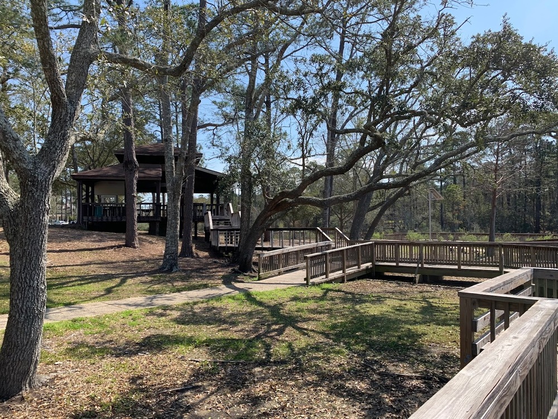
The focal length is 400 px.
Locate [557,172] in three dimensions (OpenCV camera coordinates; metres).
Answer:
(30.18, -3.97, 43.72)

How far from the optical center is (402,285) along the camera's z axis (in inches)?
531

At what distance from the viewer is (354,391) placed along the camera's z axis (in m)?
4.64

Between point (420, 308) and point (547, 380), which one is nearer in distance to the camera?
point (547, 380)

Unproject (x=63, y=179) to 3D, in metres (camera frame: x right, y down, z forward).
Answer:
(-19.22, -2.66, 35.91)

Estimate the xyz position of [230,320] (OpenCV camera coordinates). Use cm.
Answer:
(-94, 215, 781)

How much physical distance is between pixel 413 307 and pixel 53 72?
8523 millimetres

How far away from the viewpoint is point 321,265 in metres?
12.9

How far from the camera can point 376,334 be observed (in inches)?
275

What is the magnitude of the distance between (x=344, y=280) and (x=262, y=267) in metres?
2.83

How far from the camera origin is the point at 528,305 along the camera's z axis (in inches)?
132

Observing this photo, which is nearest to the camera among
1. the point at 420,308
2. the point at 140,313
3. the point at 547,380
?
the point at 547,380

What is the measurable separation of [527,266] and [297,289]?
7290 millimetres

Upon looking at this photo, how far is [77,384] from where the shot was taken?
15.1ft

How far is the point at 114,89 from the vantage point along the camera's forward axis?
9344 mm

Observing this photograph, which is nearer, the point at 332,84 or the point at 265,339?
the point at 265,339

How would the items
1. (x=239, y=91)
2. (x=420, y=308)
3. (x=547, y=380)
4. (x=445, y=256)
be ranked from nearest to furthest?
(x=547, y=380), (x=420, y=308), (x=445, y=256), (x=239, y=91)

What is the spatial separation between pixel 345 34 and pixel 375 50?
8.97 feet

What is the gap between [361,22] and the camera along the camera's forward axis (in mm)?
9945

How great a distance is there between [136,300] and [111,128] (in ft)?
14.1

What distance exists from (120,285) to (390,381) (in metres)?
8.42

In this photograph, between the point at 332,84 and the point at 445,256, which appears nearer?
the point at 332,84

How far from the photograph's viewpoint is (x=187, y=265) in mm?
15695
